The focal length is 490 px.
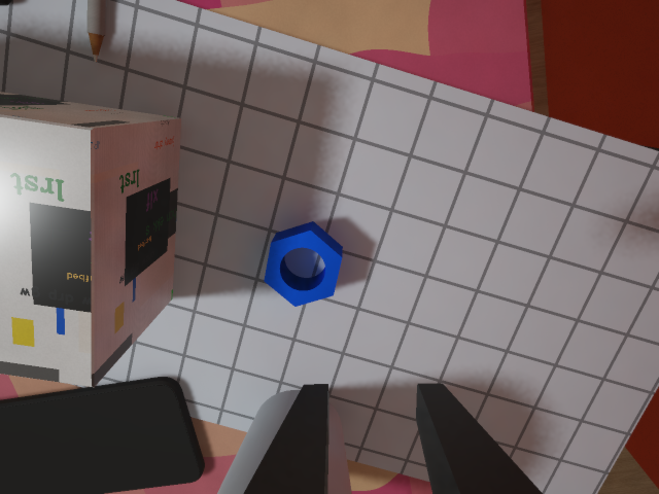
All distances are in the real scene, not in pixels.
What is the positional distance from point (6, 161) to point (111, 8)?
0.376ft

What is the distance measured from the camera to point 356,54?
24.9cm

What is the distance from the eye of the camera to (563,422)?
1.001ft

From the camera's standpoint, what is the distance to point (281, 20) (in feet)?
0.81

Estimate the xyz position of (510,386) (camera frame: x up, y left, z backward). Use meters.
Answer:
(-0.086, -0.111, -0.299)

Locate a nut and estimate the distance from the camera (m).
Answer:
(298,284), 0.272 m

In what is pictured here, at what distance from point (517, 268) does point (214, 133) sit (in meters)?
0.18

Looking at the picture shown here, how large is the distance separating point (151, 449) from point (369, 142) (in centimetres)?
23.5

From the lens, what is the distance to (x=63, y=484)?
0.32 meters

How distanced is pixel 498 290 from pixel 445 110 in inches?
4.21

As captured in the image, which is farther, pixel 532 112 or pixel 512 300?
pixel 512 300

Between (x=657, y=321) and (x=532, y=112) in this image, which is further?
(x=657, y=321)

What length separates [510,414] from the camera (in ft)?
1.00

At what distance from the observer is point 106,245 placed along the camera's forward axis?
0.634 feet

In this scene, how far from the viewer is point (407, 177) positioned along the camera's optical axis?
0.27 metres

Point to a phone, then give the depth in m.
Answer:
(99,439), 0.312 m

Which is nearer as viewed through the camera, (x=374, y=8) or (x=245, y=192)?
(x=374, y=8)

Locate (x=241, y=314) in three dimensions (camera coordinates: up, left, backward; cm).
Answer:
(-4.0, 5.3, -29.2)

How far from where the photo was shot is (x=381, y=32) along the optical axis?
0.24 metres
